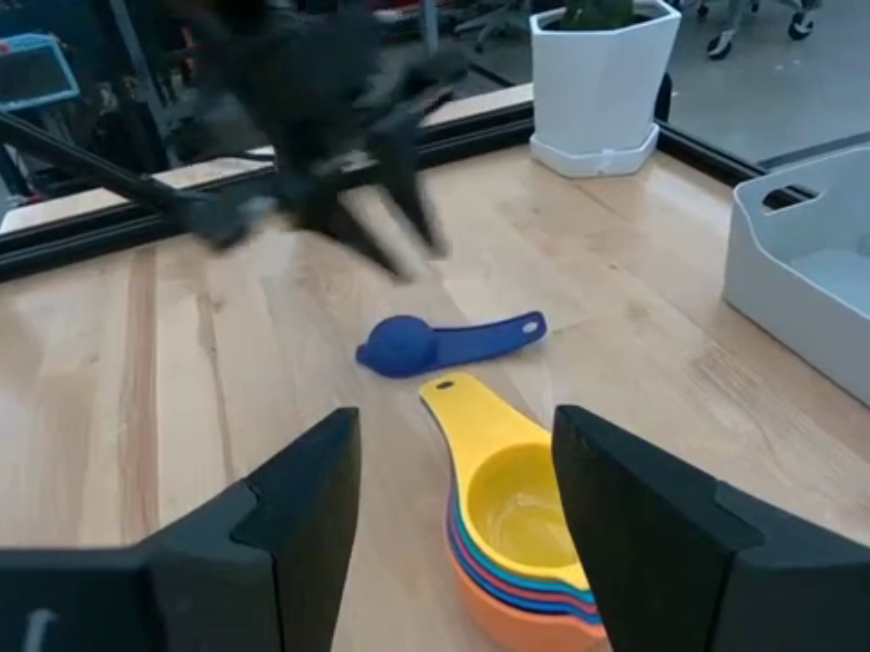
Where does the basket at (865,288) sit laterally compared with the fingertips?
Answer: Right by 12.5 inches
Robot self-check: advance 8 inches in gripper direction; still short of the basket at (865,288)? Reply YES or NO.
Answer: YES
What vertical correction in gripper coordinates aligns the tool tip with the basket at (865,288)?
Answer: Down by 2.4 inches
